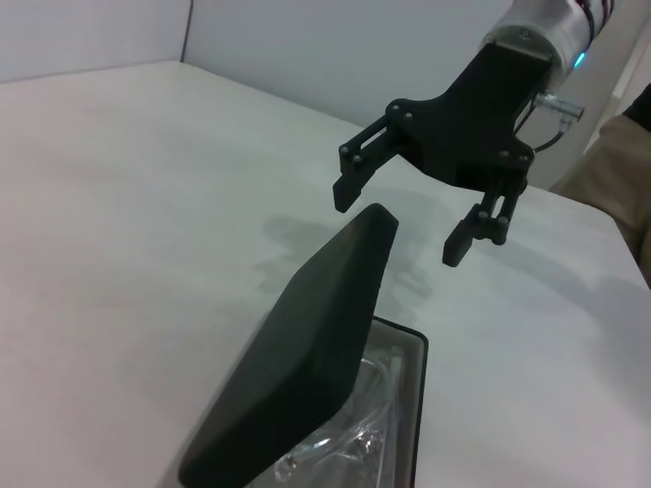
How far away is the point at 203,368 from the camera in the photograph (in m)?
0.290

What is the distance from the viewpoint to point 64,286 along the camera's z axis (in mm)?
315

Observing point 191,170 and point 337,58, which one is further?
point 337,58

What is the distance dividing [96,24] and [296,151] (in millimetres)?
240

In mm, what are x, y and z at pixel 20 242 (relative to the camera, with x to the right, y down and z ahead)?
(-161, -3, 338)

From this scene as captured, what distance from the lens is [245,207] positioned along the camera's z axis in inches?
18.42

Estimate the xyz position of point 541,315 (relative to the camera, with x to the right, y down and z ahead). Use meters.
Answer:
(0.160, 0.050, 0.449)

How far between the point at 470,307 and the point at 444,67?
1.460 feet

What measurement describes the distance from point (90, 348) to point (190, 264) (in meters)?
0.100

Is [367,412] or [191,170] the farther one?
[191,170]

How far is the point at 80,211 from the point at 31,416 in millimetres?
179

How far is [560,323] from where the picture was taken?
0.446m

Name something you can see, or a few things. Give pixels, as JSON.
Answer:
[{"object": "raised lid", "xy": [306, 356]}]

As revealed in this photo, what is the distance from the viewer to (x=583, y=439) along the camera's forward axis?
327mm

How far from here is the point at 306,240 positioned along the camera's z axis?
0.448 metres

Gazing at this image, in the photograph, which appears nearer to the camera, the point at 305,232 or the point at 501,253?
the point at 305,232

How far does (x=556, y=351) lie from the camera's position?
0.408m

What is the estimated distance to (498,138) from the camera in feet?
1.083
